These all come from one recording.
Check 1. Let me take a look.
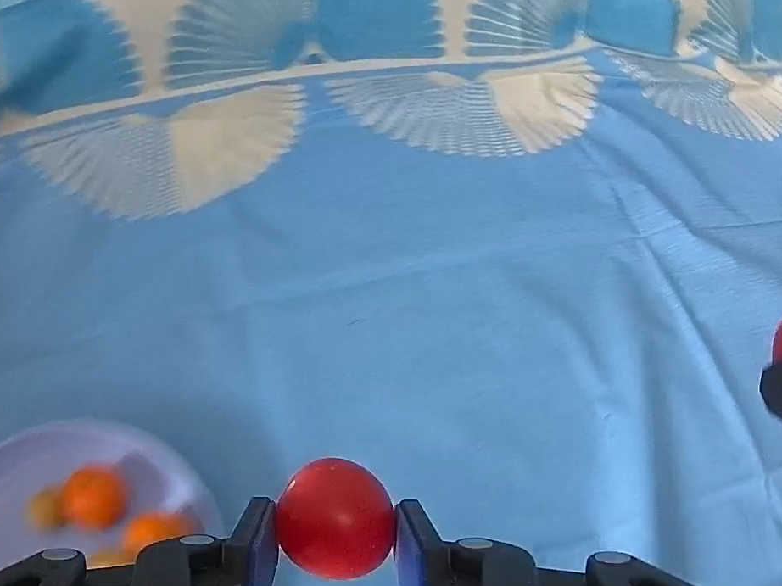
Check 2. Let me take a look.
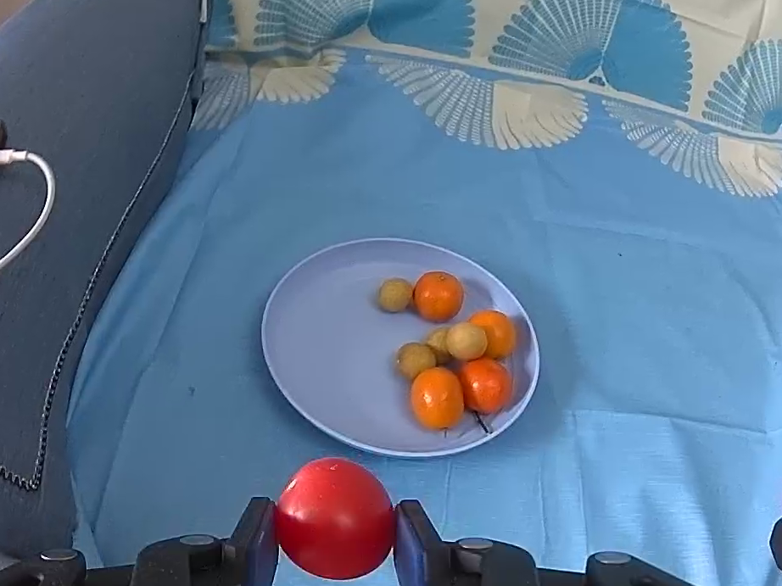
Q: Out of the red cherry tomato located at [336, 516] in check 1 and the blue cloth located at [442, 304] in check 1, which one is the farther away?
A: The blue cloth
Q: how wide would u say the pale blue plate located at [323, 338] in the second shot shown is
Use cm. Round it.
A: 19 centimeters
